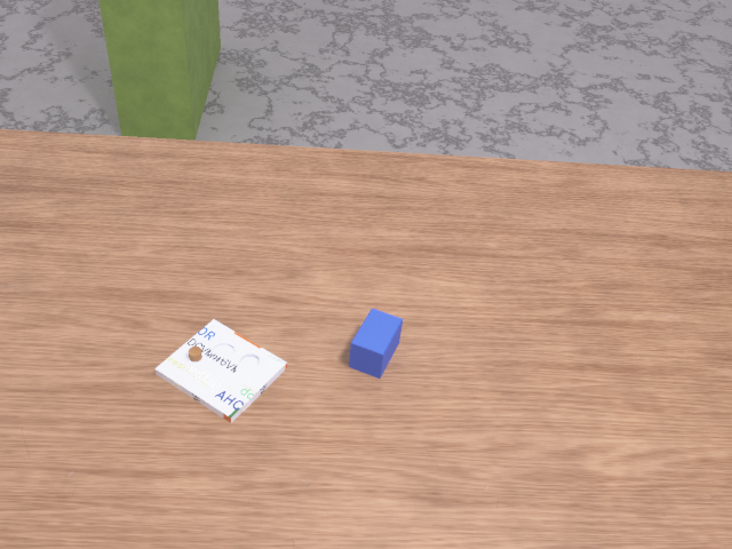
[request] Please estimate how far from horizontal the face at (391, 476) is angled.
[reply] 0°
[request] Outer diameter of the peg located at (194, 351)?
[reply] 14 mm
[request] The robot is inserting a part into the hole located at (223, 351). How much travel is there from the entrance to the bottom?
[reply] 3 mm
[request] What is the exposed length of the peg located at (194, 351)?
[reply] 10 mm
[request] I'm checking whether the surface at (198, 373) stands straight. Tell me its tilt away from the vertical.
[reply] 90°
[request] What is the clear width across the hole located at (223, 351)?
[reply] 25 mm
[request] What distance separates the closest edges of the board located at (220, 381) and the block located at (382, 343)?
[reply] 67 mm
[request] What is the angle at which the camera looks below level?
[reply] 43°
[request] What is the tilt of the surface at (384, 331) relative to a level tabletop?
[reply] 0°
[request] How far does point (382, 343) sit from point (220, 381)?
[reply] 174 mm
